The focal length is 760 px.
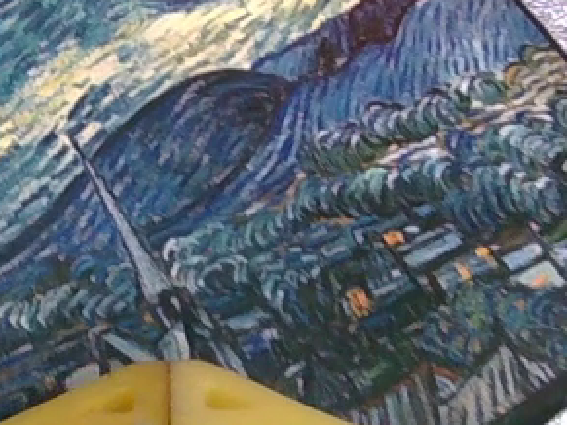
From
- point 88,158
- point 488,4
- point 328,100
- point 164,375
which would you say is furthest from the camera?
point 488,4

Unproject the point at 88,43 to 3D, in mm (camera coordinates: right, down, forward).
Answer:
(-32, -28, 121)

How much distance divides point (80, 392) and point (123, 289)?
2.5 centimetres

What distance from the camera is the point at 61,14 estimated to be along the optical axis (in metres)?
0.12

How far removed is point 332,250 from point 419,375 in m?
0.02

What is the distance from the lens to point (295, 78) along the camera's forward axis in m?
0.13

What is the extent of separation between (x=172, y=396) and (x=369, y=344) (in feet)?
0.14

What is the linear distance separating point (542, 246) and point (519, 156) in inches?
0.68

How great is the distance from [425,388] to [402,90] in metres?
0.05

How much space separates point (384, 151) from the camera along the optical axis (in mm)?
134

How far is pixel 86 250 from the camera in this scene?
10.6 centimetres

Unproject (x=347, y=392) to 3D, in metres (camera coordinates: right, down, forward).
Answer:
(0.008, 0.025, 0.112)

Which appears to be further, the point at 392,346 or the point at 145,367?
the point at 392,346

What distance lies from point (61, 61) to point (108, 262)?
35mm

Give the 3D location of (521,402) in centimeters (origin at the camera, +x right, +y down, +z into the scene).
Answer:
(3.4, 2.7, 12.2)

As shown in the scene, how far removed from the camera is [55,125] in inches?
4.44

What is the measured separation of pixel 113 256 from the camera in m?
0.11

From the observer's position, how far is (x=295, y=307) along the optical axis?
0.12m

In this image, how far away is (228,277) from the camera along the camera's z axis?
11.3 centimetres

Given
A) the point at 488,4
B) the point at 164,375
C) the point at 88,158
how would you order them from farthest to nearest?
the point at 488,4, the point at 88,158, the point at 164,375

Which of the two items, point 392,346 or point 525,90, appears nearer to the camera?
point 392,346

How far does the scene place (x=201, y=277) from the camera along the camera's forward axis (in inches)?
4.38

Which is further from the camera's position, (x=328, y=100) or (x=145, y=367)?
(x=328, y=100)
